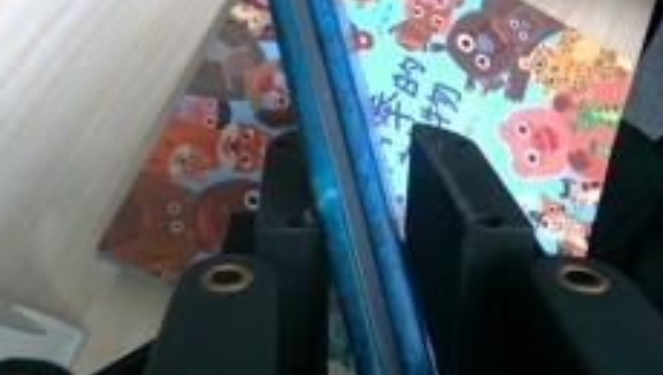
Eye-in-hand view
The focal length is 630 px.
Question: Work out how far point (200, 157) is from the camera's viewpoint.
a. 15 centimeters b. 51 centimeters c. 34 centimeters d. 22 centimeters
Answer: c

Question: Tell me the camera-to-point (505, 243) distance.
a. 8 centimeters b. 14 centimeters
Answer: a

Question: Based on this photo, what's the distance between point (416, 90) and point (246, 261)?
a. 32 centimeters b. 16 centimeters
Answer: a

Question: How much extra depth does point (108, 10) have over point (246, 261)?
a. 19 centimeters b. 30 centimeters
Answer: b

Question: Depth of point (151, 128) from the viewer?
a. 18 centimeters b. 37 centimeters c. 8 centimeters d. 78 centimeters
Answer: b

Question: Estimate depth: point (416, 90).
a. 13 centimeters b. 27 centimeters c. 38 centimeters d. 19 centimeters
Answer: c

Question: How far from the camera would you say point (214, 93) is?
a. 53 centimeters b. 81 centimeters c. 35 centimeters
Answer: c

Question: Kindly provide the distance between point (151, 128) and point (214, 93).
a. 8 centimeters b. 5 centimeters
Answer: b

